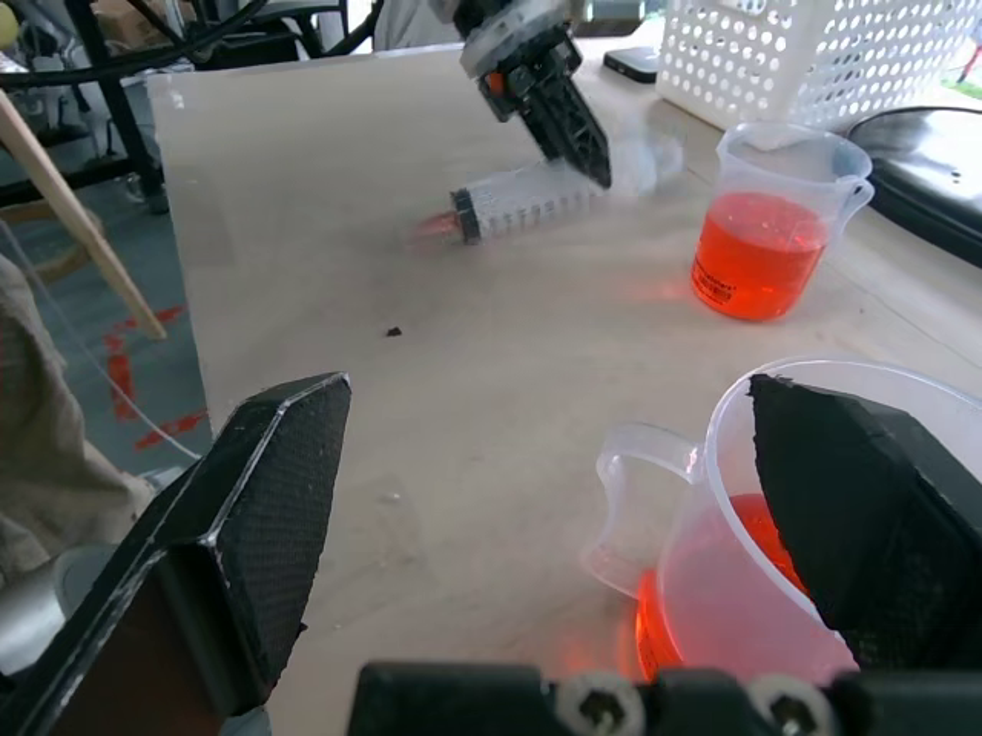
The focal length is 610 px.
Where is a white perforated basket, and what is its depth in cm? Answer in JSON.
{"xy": [809, 62], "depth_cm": 41.3}
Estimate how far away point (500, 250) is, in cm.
36.0
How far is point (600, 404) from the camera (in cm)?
27.6
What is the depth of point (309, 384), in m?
0.091
